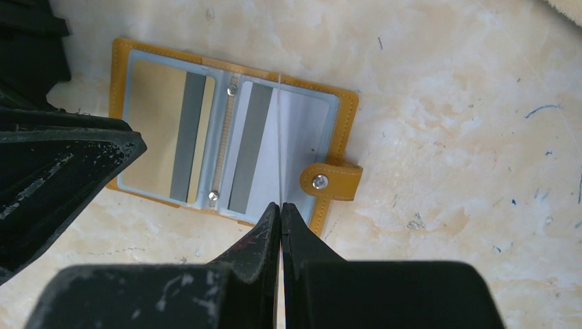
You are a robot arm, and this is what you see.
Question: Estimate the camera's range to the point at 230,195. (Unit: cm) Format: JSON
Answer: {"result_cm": 19.9}

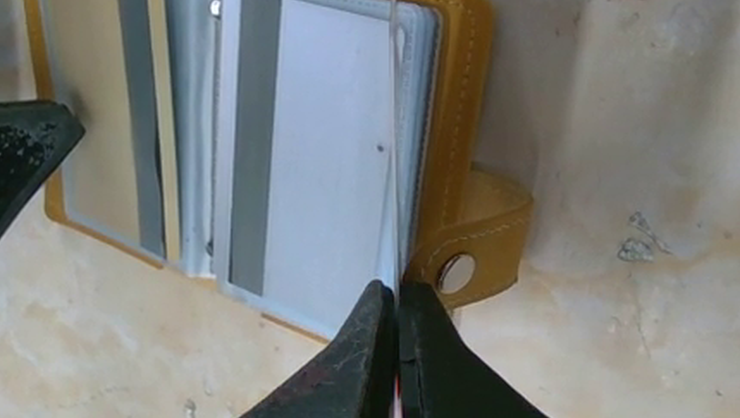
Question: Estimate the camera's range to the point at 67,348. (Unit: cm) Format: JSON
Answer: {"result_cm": 29.8}

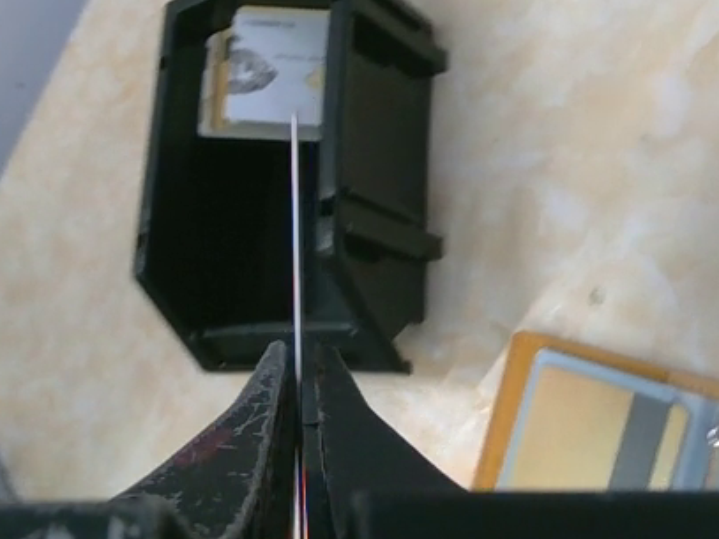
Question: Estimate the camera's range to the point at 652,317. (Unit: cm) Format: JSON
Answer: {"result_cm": 27.9}

